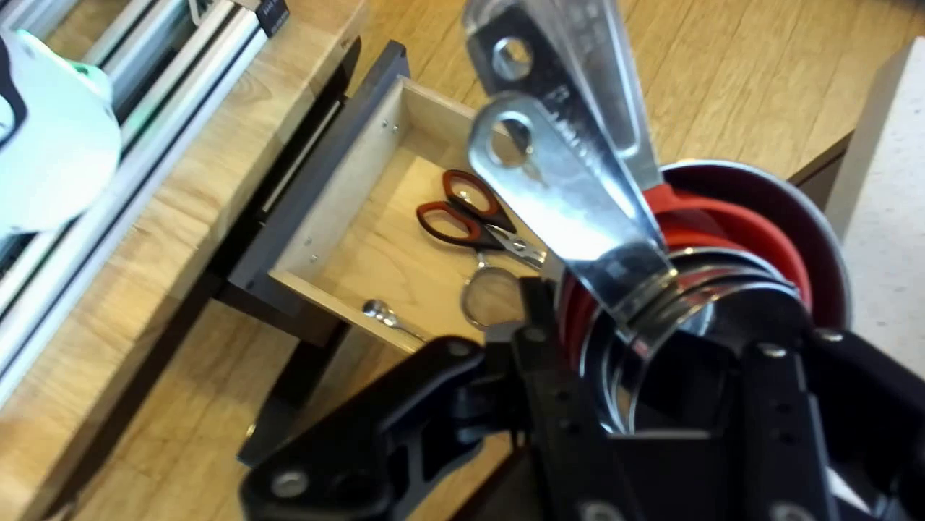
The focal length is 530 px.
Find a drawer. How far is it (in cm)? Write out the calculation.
Position in the image: (342, 252)
Edge pixels: (308, 158), (475, 266)
Apparent size = sqrt((475 - 308)**2 + (266 - 158)**2) = 199 px
True size ~ 22.6 cm
Depth = focal length * true size / apparent size = 530 * 22.6 / 199 = 60.2 cm
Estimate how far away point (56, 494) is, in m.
0.457
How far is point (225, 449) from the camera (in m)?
1.128
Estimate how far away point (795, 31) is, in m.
1.416
